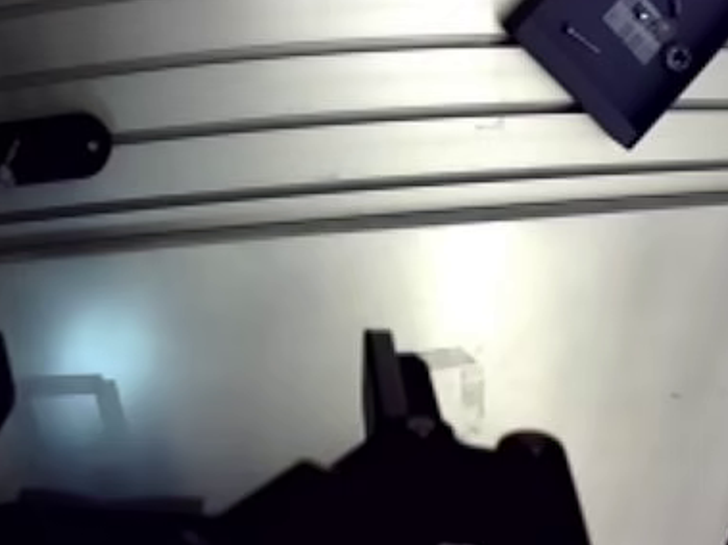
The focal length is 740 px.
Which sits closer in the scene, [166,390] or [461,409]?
[166,390]

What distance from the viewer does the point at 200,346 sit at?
0.552m

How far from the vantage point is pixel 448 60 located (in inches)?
19.19

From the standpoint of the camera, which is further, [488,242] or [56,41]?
[488,242]

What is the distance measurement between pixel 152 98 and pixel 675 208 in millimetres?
403

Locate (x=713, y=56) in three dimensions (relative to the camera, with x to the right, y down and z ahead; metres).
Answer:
(0.255, -0.154, 0.474)

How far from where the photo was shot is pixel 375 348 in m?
0.155

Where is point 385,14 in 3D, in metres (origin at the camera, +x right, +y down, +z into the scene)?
(0.015, -0.171, 0.468)

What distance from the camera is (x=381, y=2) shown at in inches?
18.26

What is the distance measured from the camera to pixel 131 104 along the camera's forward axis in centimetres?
47.3

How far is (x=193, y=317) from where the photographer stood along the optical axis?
53.9 cm

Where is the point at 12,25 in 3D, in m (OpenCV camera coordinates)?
(-0.235, -0.167, 0.435)

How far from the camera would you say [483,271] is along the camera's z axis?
55.3 centimetres

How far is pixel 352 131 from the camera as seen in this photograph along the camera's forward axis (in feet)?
1.648

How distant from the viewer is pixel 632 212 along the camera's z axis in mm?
546

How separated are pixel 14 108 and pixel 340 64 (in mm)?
229

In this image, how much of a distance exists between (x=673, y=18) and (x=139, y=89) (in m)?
0.384

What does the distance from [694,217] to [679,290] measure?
0.066 metres

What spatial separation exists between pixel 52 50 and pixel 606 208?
0.419 metres

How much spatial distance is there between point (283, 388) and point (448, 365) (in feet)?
0.435

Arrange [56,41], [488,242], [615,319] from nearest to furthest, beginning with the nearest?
1. [56,41]
2. [488,242]
3. [615,319]

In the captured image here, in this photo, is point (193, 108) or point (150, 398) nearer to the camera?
point (193, 108)

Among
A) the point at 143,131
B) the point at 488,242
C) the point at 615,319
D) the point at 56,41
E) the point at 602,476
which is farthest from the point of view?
the point at 602,476
